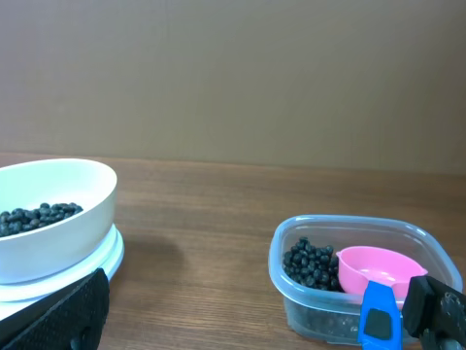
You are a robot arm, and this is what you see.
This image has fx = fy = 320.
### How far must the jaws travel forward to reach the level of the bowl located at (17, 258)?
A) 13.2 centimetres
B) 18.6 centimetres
A) 13.2 centimetres

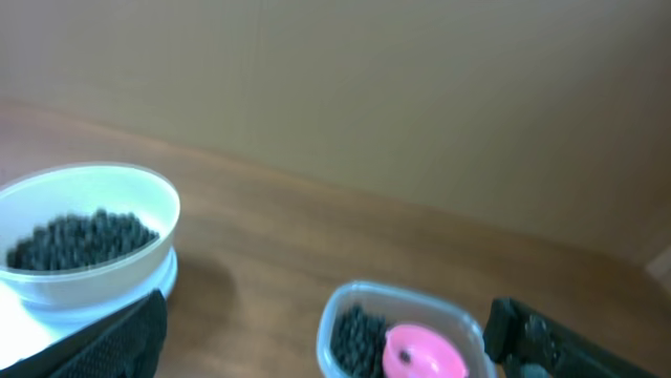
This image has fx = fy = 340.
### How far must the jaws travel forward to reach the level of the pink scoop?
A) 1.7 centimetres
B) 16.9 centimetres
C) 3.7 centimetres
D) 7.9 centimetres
B) 16.9 centimetres

